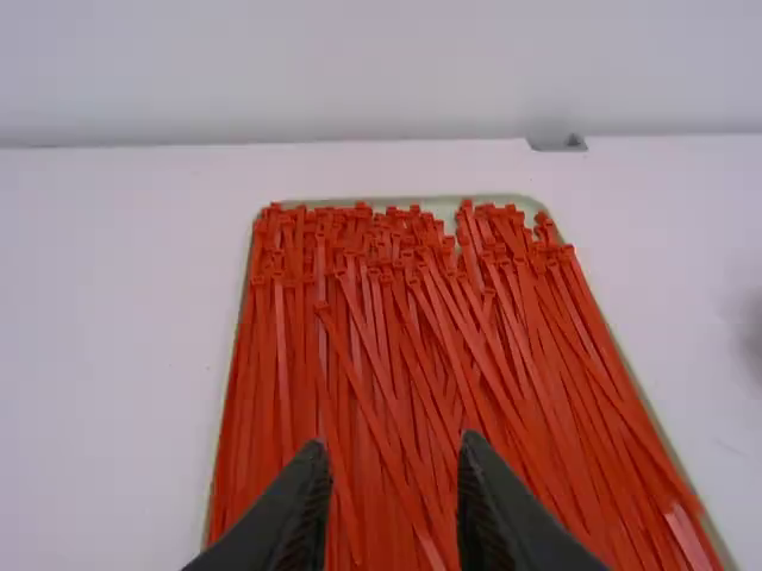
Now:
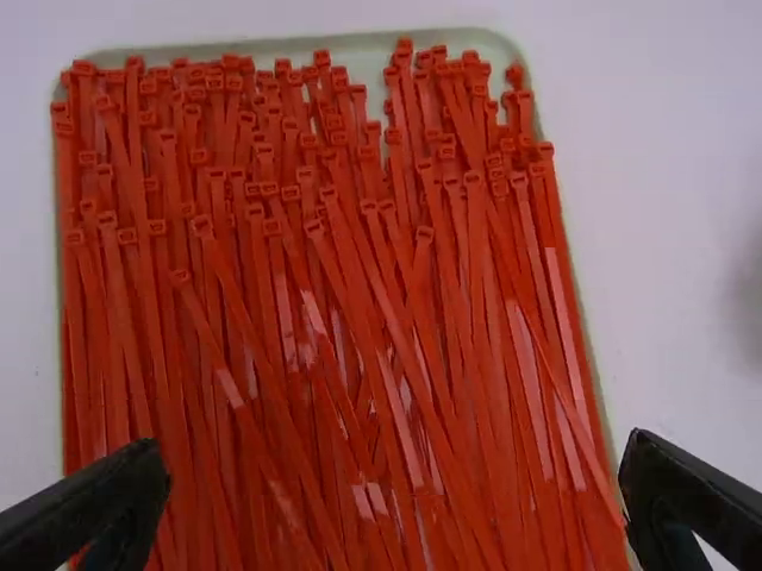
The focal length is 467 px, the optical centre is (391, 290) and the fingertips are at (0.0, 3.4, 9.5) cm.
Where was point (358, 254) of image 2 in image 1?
[443, 299]
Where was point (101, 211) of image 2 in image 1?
[275, 269]
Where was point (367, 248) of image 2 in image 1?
[449, 296]
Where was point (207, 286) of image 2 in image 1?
[339, 310]
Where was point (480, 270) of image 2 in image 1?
[531, 313]
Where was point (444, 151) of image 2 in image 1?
[499, 249]
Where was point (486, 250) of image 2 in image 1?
[534, 301]
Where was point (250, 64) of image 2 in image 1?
[371, 210]
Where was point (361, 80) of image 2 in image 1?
[440, 218]
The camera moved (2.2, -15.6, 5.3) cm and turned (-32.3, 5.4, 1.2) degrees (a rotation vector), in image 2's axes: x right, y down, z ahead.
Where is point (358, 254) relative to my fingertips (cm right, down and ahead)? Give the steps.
Same point in image 1: (443, 299)
Lens distortion: small
Corrected for the turn = (443, 299) rotated by (32.3, -5.4, -1.2) degrees = (400, 7)
Disparity in y = 7 - 254 = -247 px
Pixels from centre = 7 - 290 = -283 px
Depth = (focal length × move down - pixels from centre × move ahead) / disparity = (467 × (-15.6) - (-283) × 5.3) / (-247) = (-7285.2 - (-1499.9)) / (-247) = -5785.3 / (-247) = 23.4 cm
Right of the camera = (x - centre x) × depth / focal length = (358 - 391) × 23.4 / 467 = -1.7 cm
Down from the camera = (y - centre y) × depth / focal length = (254 - 290) × 23.4 / 467 = -1.8 cm
From the fingertips = (right, down, depth) - fingertips = (-1.7, -1.8, 23.4) - (0.0, 3.4, 9.5) = (-1.7, -5.2, 13.9) cm
Between the fingers? no
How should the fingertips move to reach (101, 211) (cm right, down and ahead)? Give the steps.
Same point in image 1: (275, 269)
Lens distortion: small
Corrected for the turn = (275, 269) rotated by (32.3, -5.4, -1.2) degrees = (190, -38)
Disparity in y = -38 - 211 = -249 px
Pixels from centre = -38 - 290 = -328 px
Depth = (focal length × move down - pixels from centre × move ahead) / disparity = (467 × (-15.6) - (-328) × 5.3) / (-249) = (-7285.2 - (-1738.4)) / (-249) = -5546.8 / (-249) = 22.3 cm
Right of the camera ≈ -14.0 cm
Down from the camera ≈ -3.8 cm
From the fingertips = (right, down, depth) - fingertips = (-14.0, -3.8, 22.3) - (0.0, 3.4, 9.5) = (-14.0, -7.2, 12.8) cm
Between the fingers? no
